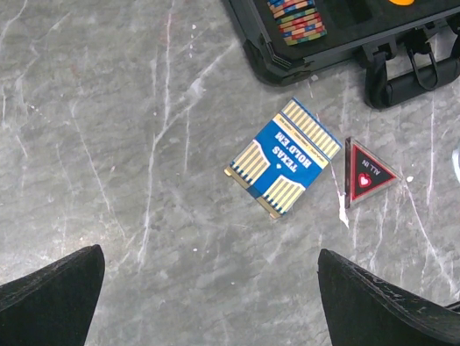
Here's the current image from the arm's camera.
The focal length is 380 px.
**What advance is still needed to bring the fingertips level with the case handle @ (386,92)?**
Estimated 9.7 inches.

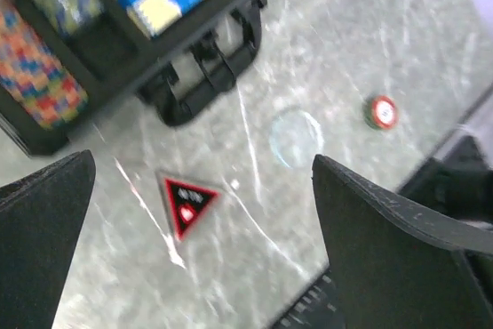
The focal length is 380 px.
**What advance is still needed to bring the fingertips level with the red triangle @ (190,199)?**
Estimated 3.2 inches.

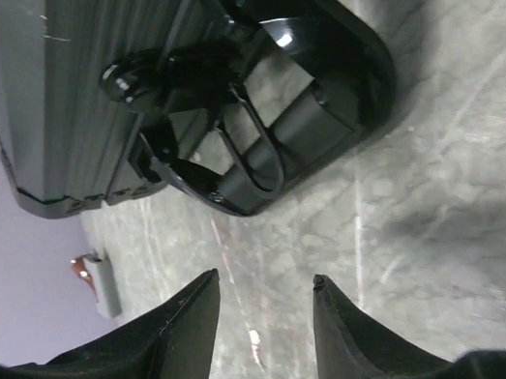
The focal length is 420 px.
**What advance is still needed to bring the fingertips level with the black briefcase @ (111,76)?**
Estimated 2.1 inches.

